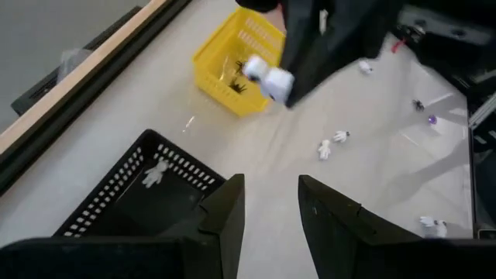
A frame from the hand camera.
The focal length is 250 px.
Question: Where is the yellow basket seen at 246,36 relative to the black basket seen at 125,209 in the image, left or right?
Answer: Right.

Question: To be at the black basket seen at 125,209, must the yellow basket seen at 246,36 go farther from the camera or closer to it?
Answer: Closer.

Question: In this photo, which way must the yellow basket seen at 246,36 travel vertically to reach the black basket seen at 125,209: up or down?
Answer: Down.

